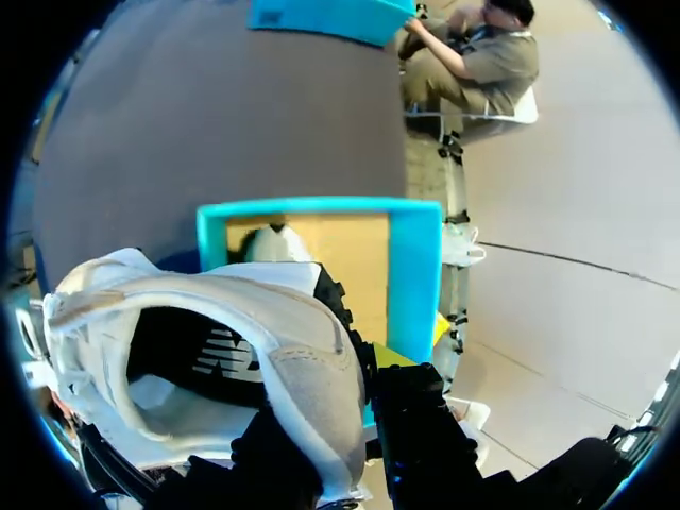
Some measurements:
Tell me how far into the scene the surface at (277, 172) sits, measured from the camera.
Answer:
32.5 cm
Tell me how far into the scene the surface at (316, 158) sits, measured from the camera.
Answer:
34.5 cm
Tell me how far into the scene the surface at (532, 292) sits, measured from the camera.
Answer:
104.0 cm
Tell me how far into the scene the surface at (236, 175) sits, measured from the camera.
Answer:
29.8 cm
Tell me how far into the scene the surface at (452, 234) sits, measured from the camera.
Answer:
138.9 cm
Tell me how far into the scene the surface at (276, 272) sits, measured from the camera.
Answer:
11.5 cm
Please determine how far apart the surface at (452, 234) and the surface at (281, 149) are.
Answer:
131.7 cm
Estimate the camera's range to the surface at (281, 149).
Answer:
31.8 cm
